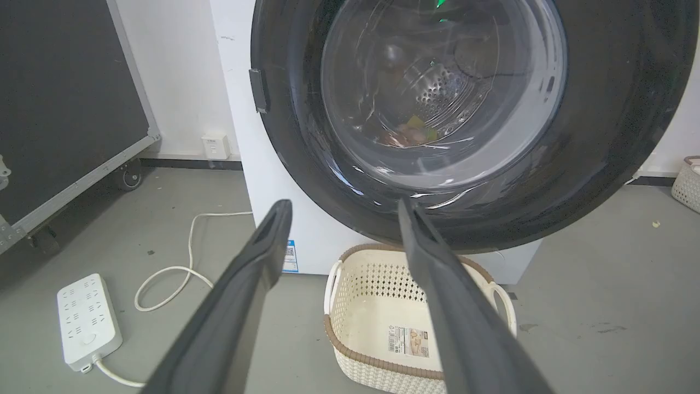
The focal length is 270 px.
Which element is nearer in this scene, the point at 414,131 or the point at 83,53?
the point at 414,131

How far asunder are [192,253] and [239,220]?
0.171 metres

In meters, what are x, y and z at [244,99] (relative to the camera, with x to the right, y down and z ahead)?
(-0.169, -0.147, 0.427)

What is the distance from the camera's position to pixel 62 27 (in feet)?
2.206

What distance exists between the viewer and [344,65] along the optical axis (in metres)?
0.415

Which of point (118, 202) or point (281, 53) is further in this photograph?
point (118, 202)

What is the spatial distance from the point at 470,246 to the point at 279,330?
0.432m

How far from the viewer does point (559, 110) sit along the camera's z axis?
14.56 inches

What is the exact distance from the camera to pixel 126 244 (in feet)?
2.601

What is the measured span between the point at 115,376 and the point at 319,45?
2.328 feet

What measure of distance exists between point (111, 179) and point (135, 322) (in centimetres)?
68.3

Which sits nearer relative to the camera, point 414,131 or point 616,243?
point 414,131

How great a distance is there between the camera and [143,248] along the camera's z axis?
2.559 ft

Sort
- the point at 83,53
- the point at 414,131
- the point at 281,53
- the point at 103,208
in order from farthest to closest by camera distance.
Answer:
the point at 103,208
the point at 83,53
the point at 414,131
the point at 281,53

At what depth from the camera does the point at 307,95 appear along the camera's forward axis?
0.414 meters

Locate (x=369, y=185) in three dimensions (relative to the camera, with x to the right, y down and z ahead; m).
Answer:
(0.036, -0.009, 0.475)

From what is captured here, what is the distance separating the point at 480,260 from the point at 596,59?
0.421m

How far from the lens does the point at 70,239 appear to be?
0.810 metres

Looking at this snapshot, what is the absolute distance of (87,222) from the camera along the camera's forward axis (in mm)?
882

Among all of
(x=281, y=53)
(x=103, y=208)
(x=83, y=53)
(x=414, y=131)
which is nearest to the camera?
(x=281, y=53)

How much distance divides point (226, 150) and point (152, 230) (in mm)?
411

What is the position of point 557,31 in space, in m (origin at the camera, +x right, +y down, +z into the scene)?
(0.272, -0.209, 0.333)

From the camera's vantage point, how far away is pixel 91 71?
77.5cm
